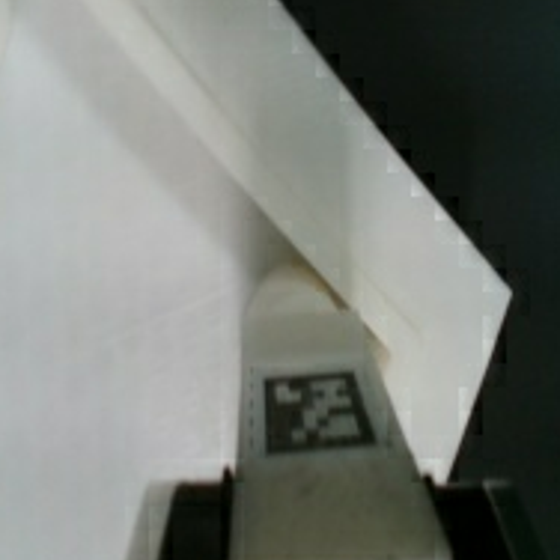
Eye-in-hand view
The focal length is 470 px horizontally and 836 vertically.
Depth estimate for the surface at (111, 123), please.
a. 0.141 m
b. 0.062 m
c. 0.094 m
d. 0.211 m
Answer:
a.
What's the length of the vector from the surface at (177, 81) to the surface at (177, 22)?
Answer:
0.008 m
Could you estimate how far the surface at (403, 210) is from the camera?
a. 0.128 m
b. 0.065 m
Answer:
a.
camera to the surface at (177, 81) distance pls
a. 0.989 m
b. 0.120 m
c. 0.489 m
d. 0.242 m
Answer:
b.
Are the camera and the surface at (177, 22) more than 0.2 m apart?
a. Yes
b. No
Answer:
b.
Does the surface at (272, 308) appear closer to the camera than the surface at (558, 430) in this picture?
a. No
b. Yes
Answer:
b.
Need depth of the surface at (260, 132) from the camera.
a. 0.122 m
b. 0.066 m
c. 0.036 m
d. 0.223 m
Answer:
a.
